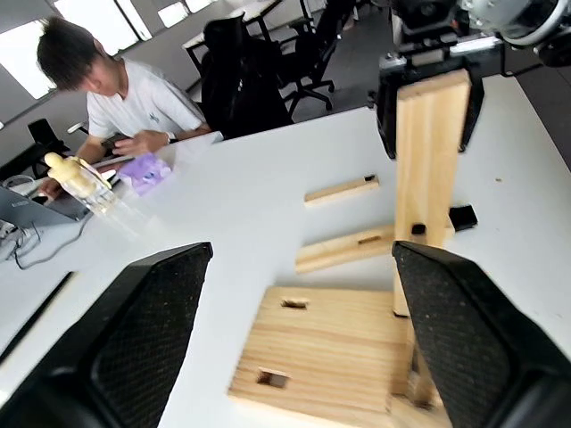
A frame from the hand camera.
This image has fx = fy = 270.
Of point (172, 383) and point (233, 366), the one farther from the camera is point (233, 366).
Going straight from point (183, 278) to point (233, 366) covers 300 mm.
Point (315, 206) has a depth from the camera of 465 mm.
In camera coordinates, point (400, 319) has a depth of 281 mm.
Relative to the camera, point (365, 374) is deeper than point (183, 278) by 181 mm.
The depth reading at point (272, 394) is 278 mm.
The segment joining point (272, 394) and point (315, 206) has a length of 288 mm.
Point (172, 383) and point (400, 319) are 259 mm apart.
